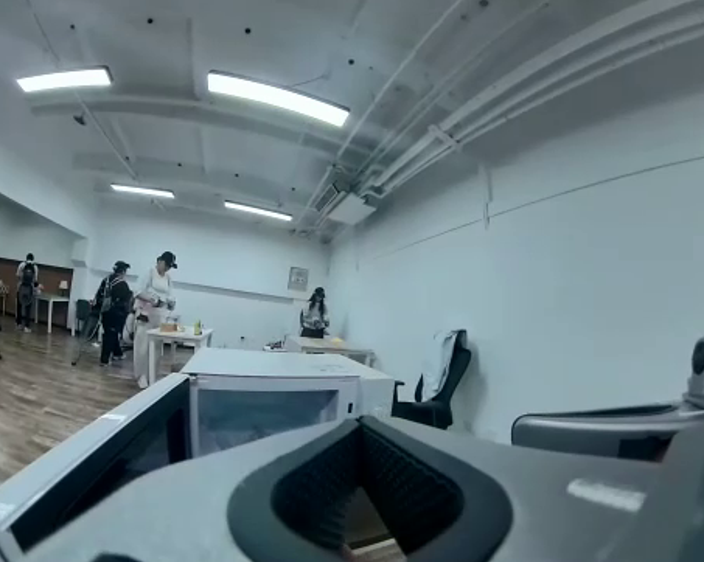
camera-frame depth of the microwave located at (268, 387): 0.40 metres
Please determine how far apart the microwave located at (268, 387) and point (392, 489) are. 0.39 metres
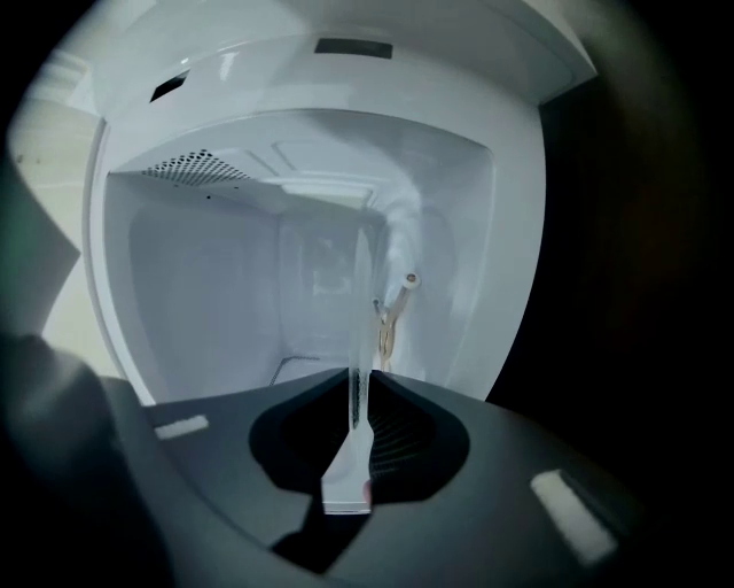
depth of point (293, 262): 0.28 metres
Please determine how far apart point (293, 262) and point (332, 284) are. 0.08 metres
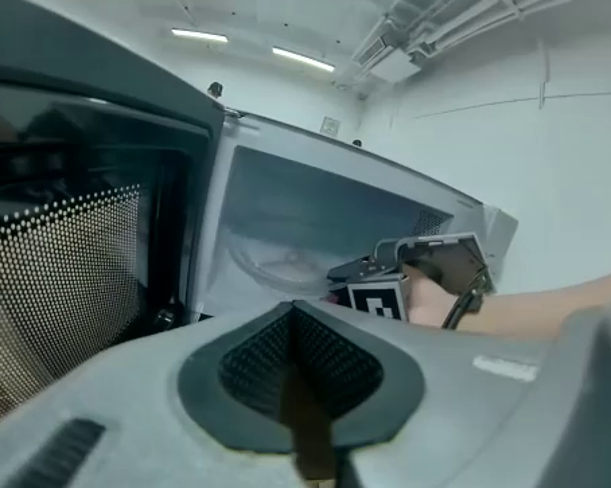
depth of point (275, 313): 0.10 metres
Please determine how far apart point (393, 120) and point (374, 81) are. 1.26 metres
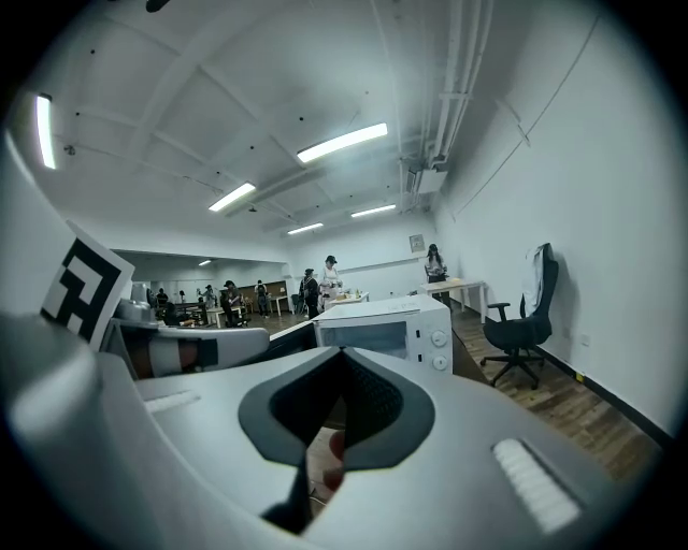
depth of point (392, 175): 3.49 metres
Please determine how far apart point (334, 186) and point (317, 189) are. 0.45 metres
